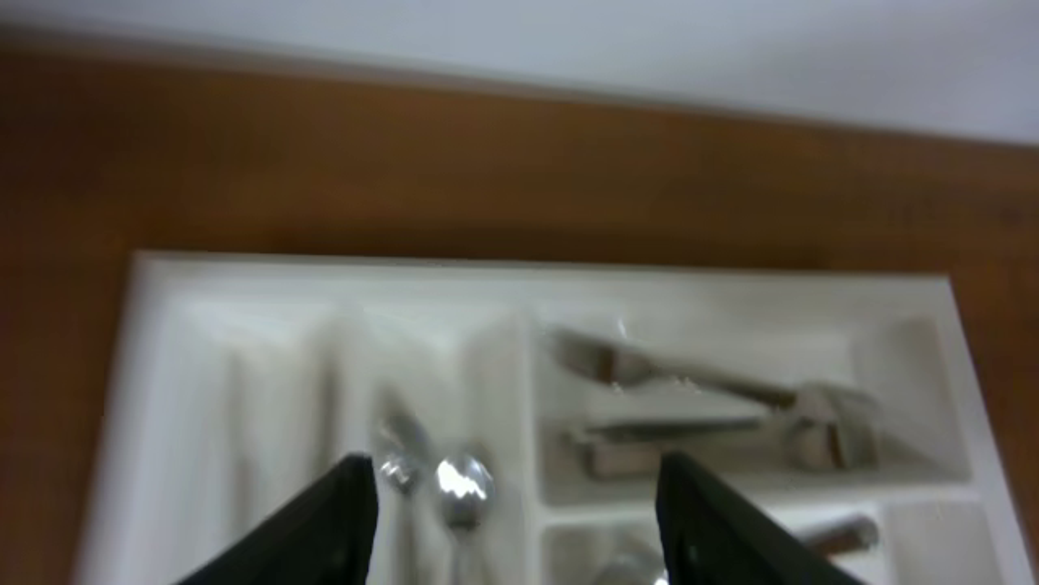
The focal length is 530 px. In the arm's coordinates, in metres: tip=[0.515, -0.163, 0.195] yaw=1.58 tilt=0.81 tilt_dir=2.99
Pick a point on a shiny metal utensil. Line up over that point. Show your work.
Shiny metal utensil: pixel (401, 441)
Going straight down, the gripper lands at: (458, 479)
Error right in the picture ≈ -0.030 m
Error up in the picture ≈ 0.018 m
Picture right, in the arm's axes = (cos(yaw), sin(yaw)) = (cos(1.58), sin(1.58)) = (-0.009, 1.000)
Picture up, in the arm's axes = (-sin(yaw), cos(yaw)) = (-1.000, -0.009)
Move = error right × picture right + error up × picture up = -0.030 × (-0.009, 1.000) + 0.018 × (-1.000, -0.009) = (-0.018, -0.030) m
Goal = tip + move = (0.515, -0.163) + (-0.018, -0.030) = (0.497, -0.193) m
Distance to move = √((-0.018)² + (-0.030)²) = 0.035 m
Lined up already (within 0.02 m)? 0.035 ≥ 0.02, so no
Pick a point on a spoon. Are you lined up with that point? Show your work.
Spoon: pixel (463, 476)
Going straight down, the gripper lands at: (458, 479)
Error right in the picture ≈ 0.002 m
Error up in the picture ≈ 0.002 m
Picture right, in the arm's axes = (cos(yaw), sin(yaw)) = (cos(1.58), sin(1.58)) = (-0.009, 1.000)
Picture up, in the arm's axes = (-sin(yaw), cos(yaw)) = (-1.000, -0.009)
Move = error right × picture right + error up × picture up = 0.002 × (-0.009, 1.000) + 0.002 × (-1.000, -0.009) = (-0.002, 0.002) m
Goal = tip + move = (0.515, -0.163) + (-0.002, 0.002) = (0.513, -0.161) m
Distance to move = √((-0.002)² + 0.002²) = 0.003 m
Lined up (within 0.02 m)? 0.003 < 0.02, so yes
